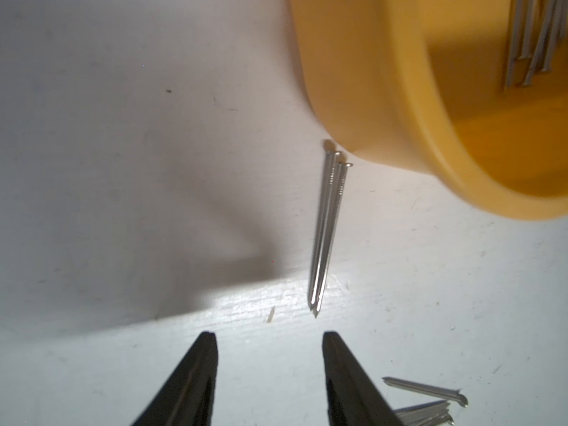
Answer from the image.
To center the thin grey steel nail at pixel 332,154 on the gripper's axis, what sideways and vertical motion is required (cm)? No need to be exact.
right: 3; up: 6
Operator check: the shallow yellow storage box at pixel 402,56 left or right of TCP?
right
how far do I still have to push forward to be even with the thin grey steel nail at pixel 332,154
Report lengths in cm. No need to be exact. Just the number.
5
